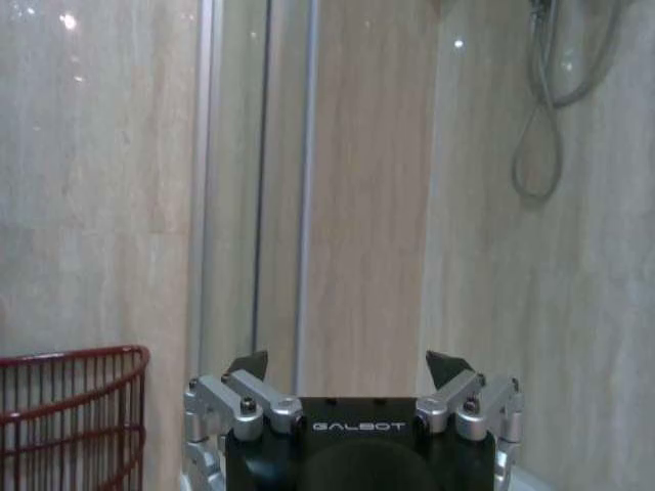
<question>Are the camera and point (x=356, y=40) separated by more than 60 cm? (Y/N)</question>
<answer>Y</answer>
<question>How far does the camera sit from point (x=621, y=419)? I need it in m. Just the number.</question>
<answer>0.75</answer>
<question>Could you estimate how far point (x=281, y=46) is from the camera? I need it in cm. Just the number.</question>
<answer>91</answer>
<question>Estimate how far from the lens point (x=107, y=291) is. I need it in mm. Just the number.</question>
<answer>745</answer>
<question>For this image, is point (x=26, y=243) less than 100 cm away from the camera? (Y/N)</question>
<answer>Y</answer>
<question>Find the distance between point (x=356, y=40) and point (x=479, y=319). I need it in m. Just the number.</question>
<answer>0.75</answer>
